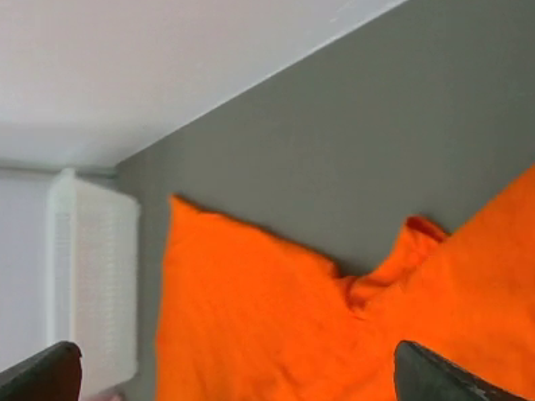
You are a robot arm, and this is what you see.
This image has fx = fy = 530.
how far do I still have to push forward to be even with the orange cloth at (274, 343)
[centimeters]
17.0 cm
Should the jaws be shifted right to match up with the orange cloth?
yes
